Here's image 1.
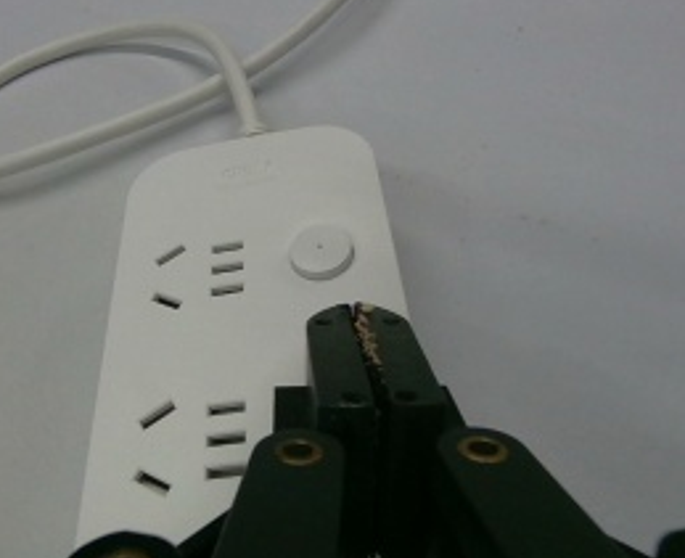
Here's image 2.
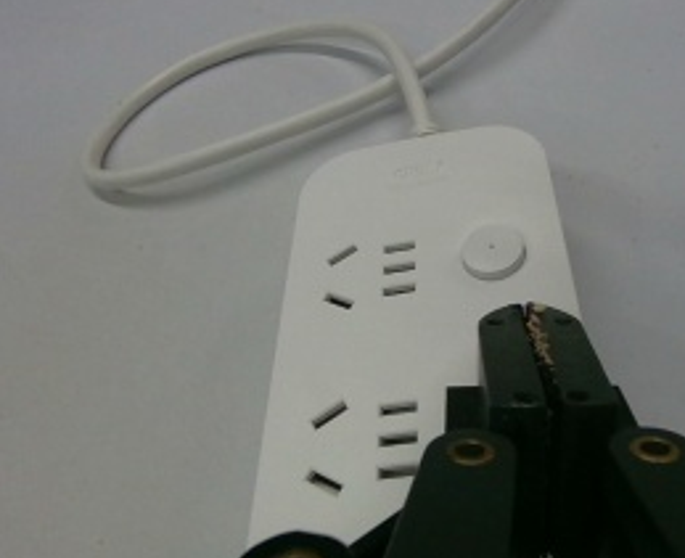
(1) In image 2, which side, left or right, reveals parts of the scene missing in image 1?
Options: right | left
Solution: left
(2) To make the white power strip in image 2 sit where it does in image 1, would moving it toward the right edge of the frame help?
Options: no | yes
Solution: no
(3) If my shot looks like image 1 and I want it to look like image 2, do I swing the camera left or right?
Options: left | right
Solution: left
